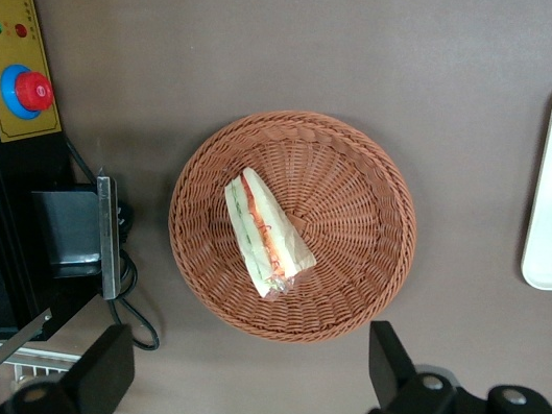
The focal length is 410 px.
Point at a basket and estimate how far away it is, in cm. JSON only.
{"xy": [359, 209], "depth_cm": 50.5}
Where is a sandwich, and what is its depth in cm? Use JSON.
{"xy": [264, 232], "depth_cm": 44.1}
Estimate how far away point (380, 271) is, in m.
0.508
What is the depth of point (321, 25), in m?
0.464
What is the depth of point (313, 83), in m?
0.483
